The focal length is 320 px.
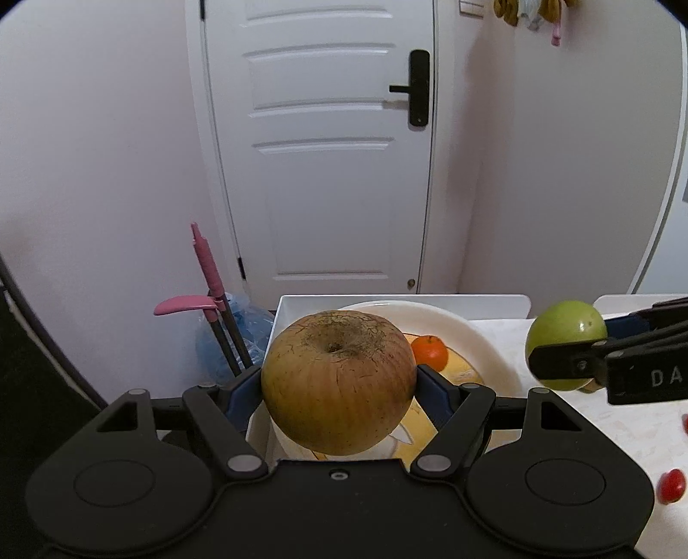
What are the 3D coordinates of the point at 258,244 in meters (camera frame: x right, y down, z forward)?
(-0.334, -0.221, 1.278)

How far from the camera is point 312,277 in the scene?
138.2cm

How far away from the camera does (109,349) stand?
0.583 meters

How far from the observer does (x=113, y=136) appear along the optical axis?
54.1cm

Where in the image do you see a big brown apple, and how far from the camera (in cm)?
(339,383), 11.5 cm

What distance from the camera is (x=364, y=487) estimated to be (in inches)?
2.15

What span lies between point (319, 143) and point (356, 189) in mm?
219

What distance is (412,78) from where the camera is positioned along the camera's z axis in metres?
0.844

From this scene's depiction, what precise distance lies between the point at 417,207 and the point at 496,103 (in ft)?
1.654

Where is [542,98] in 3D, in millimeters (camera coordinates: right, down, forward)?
(502, -493, 559)

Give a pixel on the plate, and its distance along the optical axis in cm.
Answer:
[487, 348], 26.7 cm

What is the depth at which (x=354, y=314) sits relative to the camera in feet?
0.484

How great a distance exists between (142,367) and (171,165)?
1.975 feet

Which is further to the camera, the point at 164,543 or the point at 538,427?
the point at 538,427

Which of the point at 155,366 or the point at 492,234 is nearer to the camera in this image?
the point at 155,366

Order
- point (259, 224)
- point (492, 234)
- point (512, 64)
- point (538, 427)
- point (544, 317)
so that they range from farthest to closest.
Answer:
point (259, 224) → point (492, 234) → point (512, 64) → point (544, 317) → point (538, 427)

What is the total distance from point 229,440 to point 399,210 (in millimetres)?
1191

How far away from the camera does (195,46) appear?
75.6cm

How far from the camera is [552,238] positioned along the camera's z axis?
2.104 ft
